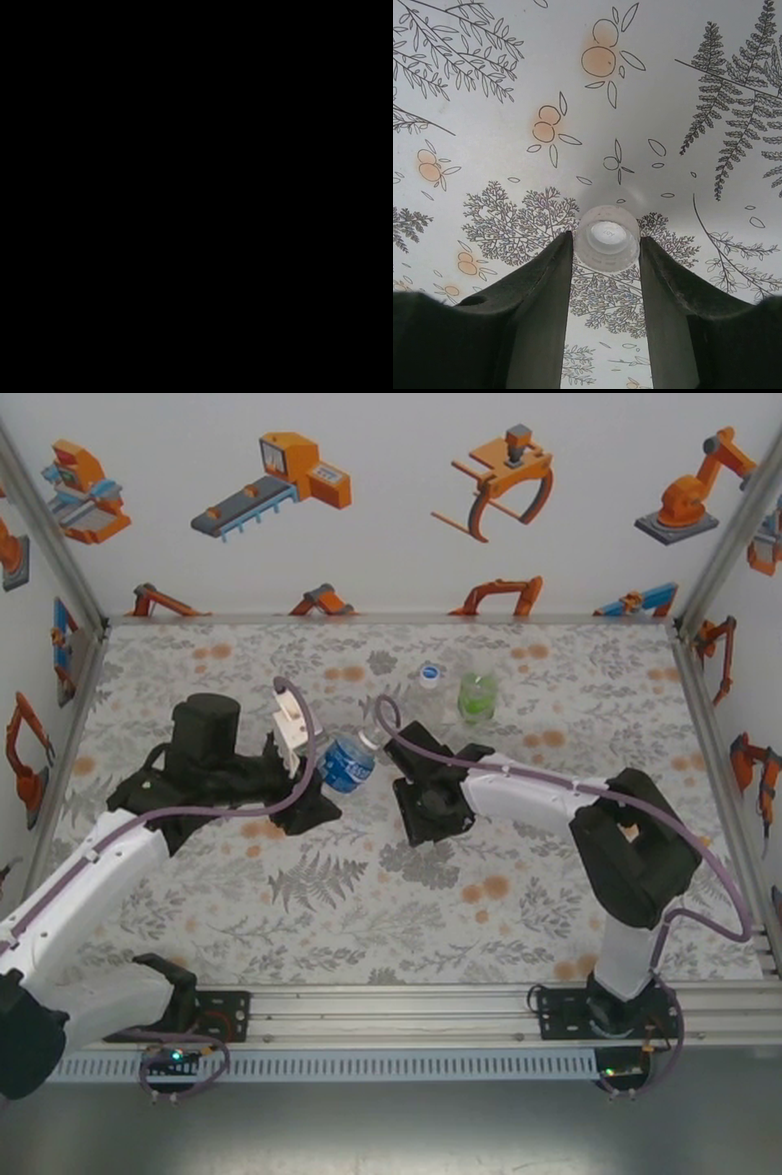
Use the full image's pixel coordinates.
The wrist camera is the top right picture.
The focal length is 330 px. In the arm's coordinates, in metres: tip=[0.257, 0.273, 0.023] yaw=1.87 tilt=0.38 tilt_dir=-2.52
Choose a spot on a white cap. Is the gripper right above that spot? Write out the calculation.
White cap: pixel (606, 237)
Where the gripper would land: (606, 240)
Offset right in the picture ≈ 0.000 m
Offset up in the picture ≈ 0.003 m
Picture right, in the arm's axes = (cos(yaw), sin(yaw)) = (cos(1.87), sin(1.87)) = (-0.295, 0.956)
Picture up, in the arm's axes = (-sin(yaw), cos(yaw)) = (-0.956, -0.295)
Move = offset right × picture right + offset up × picture up = 0.000 × (-0.295, 0.956) + 0.003 × (-0.956, -0.295) = (-0.003, -0.001) m
Goal = tip + move = (0.257, 0.273) + (-0.003, -0.001) = (0.254, 0.272) m
Distance to move = √((-0.003)² + (-0.001)²) = 0.003 m
Lined up (within 0.02 m)? 0.003 < 0.02, so yes
